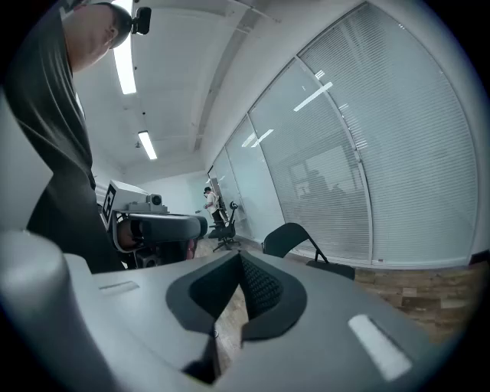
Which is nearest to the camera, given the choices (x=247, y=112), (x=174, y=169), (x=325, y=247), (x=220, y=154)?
(x=325, y=247)

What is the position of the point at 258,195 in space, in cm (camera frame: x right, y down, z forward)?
(28.0, 1.1, 217.8)

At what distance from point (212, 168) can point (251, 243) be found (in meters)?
2.773

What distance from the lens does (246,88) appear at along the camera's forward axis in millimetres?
1596

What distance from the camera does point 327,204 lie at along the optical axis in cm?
114.6

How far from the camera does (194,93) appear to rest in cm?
208.2

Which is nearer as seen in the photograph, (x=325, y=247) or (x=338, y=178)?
(x=338, y=178)

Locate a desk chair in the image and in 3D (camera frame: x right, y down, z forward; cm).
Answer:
[224,233], at (-46.5, 89.9, 262.9)

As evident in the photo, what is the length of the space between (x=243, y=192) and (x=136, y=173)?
4.115 meters

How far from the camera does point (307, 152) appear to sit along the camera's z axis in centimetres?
118.6

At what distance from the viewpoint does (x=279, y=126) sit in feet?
4.558

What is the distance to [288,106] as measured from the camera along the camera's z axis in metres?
1.174

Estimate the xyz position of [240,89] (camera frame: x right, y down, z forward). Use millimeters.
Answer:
(-68, -1981, 1715)

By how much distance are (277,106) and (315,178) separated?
1057 millimetres

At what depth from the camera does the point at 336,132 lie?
85.9 cm

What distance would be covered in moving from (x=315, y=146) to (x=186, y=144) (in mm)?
4371

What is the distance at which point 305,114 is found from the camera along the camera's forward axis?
3.457ft

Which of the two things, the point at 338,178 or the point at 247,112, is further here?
the point at 247,112
